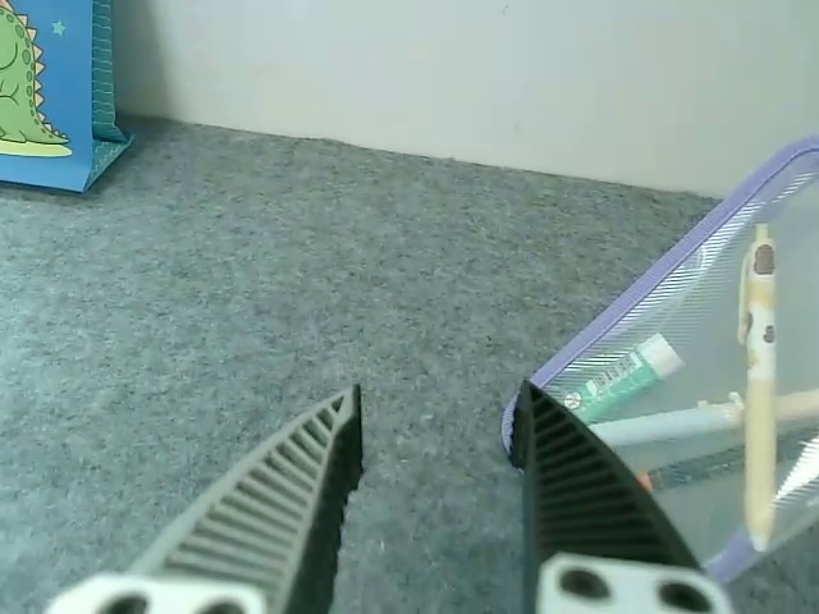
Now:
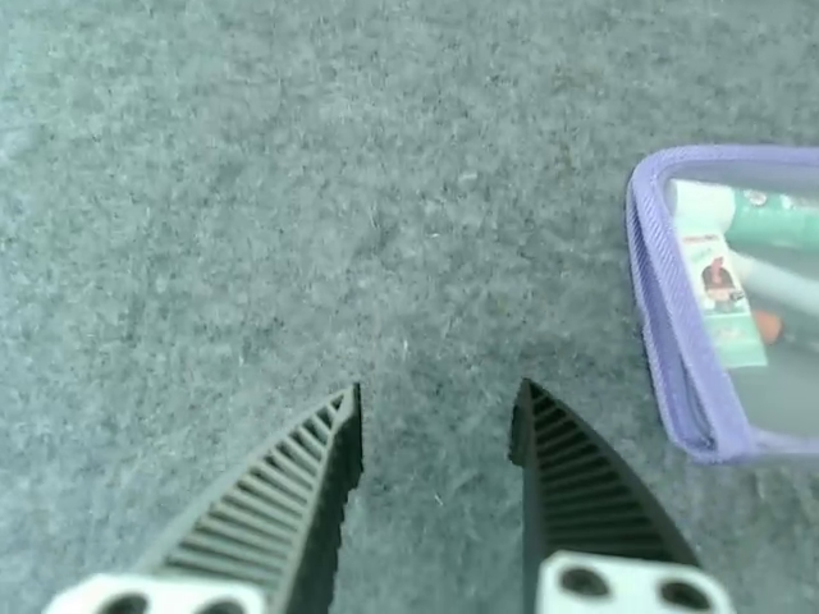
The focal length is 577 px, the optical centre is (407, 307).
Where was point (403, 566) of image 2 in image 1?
out of view
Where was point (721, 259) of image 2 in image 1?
hidden
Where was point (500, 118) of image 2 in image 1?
[450, 375]
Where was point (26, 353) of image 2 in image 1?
[97, 556]
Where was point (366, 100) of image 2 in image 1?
[355, 364]
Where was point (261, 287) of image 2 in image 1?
hidden
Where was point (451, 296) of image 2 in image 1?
[416, 506]
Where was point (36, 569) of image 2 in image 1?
out of view
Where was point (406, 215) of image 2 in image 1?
[383, 446]
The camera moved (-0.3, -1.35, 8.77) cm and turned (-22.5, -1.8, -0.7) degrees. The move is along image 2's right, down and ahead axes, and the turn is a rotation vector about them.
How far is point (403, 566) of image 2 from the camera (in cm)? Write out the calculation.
Match in image 1: out of view, so can't triangulate
Depth by eye ≈ 17.0 cm
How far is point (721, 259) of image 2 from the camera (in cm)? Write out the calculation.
Match in image 1: hidden, so can't triangulate
Depth by eye ≈ 19.7 cm
